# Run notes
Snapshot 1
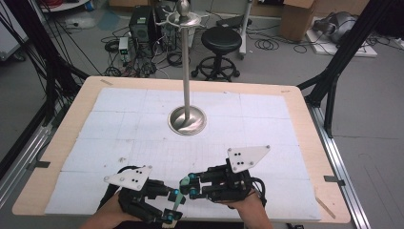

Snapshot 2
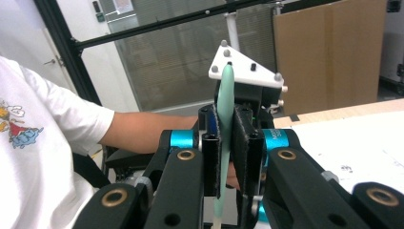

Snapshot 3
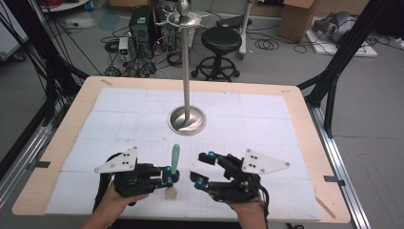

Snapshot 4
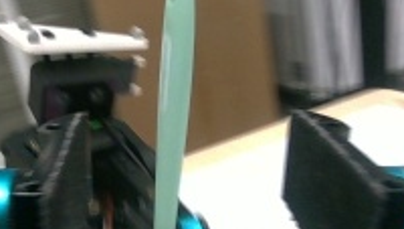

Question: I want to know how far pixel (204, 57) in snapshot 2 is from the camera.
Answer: I'd estimate 2.46 meters.

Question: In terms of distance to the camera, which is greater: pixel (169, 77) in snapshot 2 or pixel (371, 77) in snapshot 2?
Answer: Pixel (169, 77) in snapshot 2 is the more distant one.

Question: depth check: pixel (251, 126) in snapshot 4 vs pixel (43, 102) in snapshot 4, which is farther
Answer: Pixel (251, 126) in snapshot 4, I'd say.

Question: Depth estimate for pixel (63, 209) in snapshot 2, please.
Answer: I'd say 0.32 meters.

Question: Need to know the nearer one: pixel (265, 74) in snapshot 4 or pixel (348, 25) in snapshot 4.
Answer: Pixel (348, 25) in snapshot 4 is nearer.

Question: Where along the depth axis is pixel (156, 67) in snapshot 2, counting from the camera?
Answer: That's 2.54 meters.

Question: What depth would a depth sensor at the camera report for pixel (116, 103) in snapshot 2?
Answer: Roughly 2.73 meters.

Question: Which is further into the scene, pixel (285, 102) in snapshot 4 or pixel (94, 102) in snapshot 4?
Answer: Pixel (285, 102) in snapshot 4 is further.

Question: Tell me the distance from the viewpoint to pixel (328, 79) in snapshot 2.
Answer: Roughly 1.65 meters from the viewpoint.

